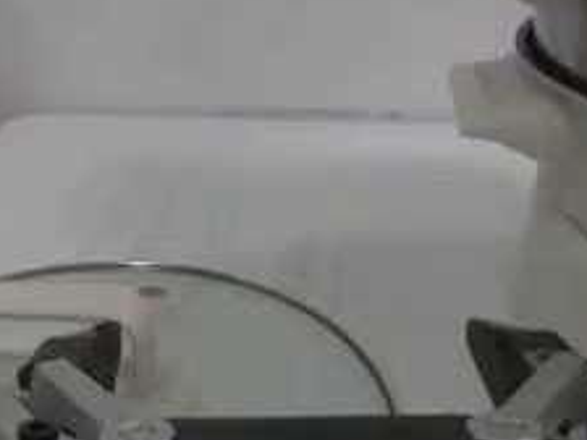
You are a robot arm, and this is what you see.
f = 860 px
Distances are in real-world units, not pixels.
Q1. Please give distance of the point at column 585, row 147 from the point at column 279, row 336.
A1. 17.9 centimeters

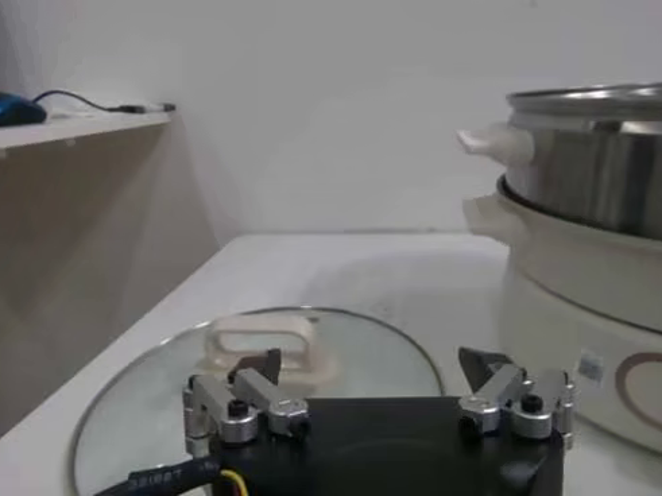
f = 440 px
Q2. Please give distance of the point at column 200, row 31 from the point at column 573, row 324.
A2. 65.4 centimeters

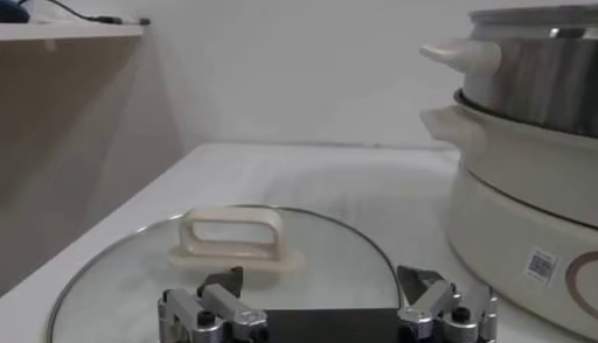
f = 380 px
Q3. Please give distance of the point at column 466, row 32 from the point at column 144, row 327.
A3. 61.6 centimeters

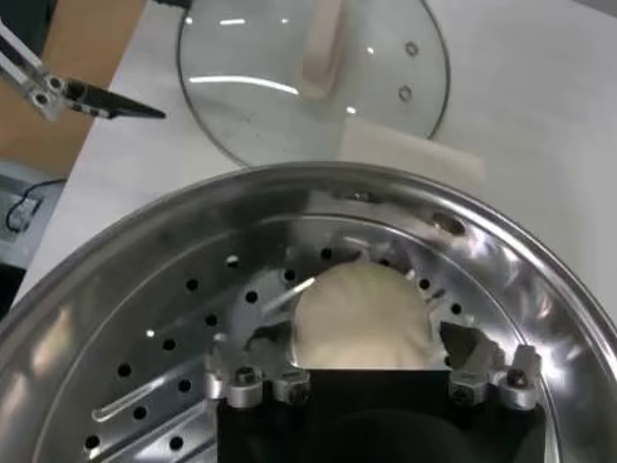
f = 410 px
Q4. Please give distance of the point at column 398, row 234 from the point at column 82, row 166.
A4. 31.0 centimeters

